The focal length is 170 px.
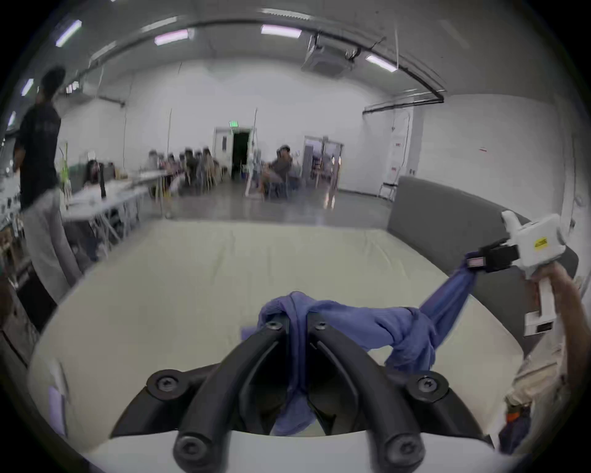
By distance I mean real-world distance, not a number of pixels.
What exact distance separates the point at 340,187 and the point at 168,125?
301.52 inches

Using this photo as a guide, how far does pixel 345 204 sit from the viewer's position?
501.0 centimetres

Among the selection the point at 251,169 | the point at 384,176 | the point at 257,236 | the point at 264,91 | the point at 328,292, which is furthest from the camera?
the point at 384,176

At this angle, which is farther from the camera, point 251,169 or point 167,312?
point 251,169

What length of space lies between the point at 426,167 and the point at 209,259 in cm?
828.2

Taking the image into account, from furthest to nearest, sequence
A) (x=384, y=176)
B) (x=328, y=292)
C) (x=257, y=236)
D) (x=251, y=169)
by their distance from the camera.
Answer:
(x=384, y=176) → (x=251, y=169) → (x=257, y=236) → (x=328, y=292)

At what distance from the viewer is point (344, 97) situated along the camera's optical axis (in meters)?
5.597

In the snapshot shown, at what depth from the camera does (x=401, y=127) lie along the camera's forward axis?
19.280 ft

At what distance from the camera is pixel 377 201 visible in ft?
21.286

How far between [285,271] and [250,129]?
658.9cm

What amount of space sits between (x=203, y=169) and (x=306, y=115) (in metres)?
4.474

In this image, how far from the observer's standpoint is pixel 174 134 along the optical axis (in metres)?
4.892

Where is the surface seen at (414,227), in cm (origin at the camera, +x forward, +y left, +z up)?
(111.4, -88.0, 7.2)

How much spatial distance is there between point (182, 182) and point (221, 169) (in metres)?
2.462

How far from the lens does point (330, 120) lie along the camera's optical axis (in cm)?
599.2

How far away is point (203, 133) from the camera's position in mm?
5241

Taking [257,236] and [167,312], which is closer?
[167,312]

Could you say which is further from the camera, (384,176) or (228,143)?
(384,176)

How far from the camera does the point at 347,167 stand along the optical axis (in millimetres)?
6979

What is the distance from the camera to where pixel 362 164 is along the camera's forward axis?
276.56 inches

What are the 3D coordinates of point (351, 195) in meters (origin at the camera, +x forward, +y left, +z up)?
(6.781, -2.276, 1.696)

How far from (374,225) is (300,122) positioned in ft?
16.596

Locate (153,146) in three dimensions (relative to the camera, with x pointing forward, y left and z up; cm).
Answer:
(478.8, 562.9, 359.2)
